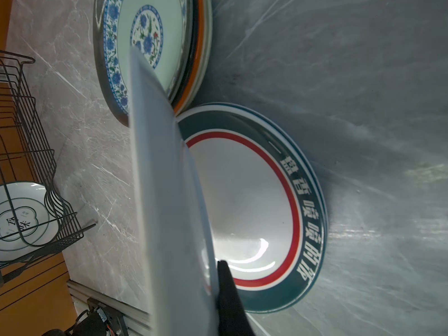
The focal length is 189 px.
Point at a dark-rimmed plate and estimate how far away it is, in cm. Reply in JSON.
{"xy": [253, 203], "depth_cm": 15.8}
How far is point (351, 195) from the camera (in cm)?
13.0
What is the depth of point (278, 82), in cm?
14.3
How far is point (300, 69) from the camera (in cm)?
13.4
